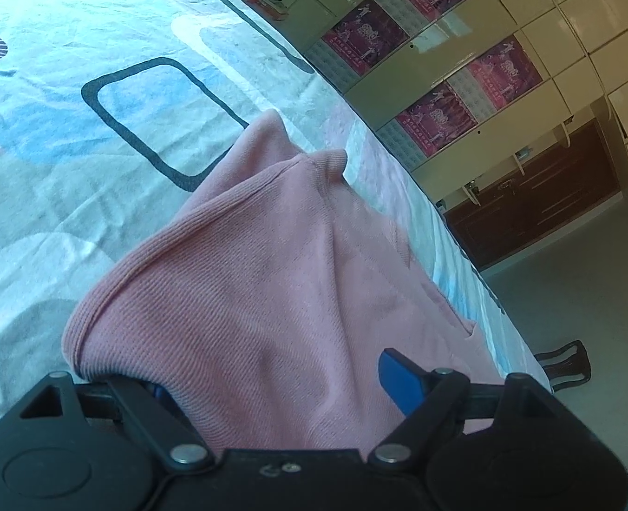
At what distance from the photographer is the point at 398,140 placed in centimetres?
237.1

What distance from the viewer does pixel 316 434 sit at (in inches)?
5.89

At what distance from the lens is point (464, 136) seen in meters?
2.24

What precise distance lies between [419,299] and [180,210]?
0.754ft

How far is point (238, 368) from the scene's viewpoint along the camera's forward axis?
0.437ft

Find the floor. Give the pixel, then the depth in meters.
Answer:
(579, 282), 2.452 meters

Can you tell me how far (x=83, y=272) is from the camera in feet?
0.40

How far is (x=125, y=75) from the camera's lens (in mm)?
188

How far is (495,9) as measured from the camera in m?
1.61

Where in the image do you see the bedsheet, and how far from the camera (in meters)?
[68, 152], 0.137 meters

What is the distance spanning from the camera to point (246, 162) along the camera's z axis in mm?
216

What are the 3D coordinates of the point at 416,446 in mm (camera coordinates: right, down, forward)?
(22, 39, 61)

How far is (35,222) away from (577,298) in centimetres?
335.0

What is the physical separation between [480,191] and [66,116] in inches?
128.81

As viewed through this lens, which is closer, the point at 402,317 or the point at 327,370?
the point at 327,370

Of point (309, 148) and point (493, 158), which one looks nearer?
point (309, 148)

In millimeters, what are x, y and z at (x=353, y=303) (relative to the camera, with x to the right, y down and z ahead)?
(27, 32, 229)

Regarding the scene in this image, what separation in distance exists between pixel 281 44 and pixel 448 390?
487 mm

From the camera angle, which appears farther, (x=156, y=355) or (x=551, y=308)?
(x=551, y=308)
